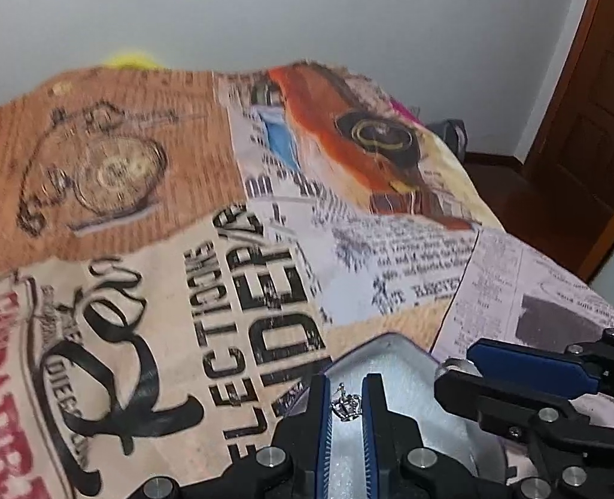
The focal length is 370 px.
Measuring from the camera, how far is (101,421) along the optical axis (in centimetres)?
15.1

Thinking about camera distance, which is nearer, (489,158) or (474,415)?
(474,415)

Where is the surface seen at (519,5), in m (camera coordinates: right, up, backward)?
(0.965, 1.242, -1.280)

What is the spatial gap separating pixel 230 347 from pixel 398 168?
18.88 inches

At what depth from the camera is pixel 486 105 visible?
1.672 m

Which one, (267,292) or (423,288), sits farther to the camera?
(423,288)

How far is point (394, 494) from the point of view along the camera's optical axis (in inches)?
2.43

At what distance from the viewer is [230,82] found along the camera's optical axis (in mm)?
692

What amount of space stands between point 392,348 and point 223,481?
12.6 cm

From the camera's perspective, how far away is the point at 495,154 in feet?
6.340

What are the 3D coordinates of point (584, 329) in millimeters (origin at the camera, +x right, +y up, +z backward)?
(217, -57, -223)

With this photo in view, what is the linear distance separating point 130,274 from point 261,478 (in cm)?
23.4

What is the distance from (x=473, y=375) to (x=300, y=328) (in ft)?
0.368

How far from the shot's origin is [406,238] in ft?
0.944

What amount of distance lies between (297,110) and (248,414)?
0.577 m

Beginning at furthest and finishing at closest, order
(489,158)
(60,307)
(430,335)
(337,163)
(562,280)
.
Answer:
(489,158) → (337,163) → (562,280) → (60,307) → (430,335)

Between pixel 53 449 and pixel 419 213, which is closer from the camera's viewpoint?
pixel 53 449

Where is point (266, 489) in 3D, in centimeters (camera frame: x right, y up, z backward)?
(-1.0, -5.0, -6.5)

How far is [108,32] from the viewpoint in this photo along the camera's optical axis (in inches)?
38.29

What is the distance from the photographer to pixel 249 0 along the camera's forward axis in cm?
107.8

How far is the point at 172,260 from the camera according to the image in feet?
0.831

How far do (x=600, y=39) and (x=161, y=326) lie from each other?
2.167 meters

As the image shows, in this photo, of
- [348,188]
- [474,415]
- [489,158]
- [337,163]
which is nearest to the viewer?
[474,415]
